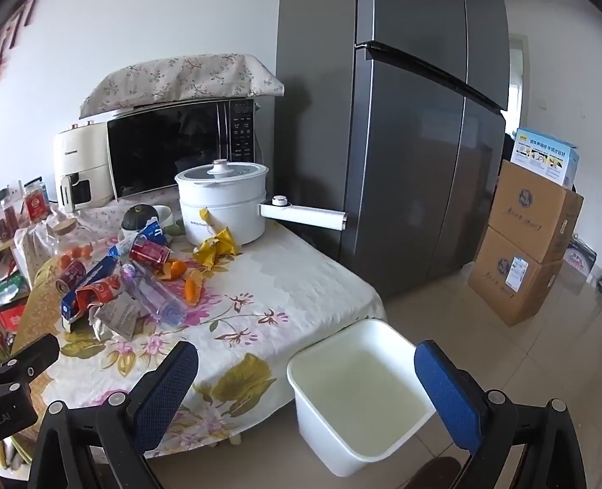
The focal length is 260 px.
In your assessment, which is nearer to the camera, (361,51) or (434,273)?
(361,51)

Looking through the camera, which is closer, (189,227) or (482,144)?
(189,227)

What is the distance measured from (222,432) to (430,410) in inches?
13.72

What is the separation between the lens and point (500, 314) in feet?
2.681

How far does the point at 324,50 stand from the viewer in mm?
600

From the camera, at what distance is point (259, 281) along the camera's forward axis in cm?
50.2

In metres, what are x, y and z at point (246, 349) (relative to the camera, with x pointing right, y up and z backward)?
(-0.080, -0.150, -0.345)

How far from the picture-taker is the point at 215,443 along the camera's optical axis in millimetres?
427

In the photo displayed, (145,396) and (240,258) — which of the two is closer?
(145,396)

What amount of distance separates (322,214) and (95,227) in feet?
2.317

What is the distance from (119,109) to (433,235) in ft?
3.521

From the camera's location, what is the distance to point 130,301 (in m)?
0.377

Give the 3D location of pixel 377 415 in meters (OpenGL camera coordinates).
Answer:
(0.171, -0.378, -0.468)

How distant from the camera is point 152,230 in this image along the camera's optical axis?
525 mm

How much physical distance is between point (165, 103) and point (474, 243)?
1356 millimetres

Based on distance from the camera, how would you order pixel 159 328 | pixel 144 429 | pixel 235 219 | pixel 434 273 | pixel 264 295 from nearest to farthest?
1. pixel 144 429
2. pixel 159 328
3. pixel 264 295
4. pixel 235 219
5. pixel 434 273

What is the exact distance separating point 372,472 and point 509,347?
69.1cm

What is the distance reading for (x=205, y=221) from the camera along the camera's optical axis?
0.555m

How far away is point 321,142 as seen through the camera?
0.732 m

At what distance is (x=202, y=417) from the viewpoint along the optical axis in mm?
315

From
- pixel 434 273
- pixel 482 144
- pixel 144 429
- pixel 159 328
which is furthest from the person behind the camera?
pixel 434 273

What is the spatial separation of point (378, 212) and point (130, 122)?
73.5 cm

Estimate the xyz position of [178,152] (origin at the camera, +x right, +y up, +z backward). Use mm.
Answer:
(-357, 276, -668)
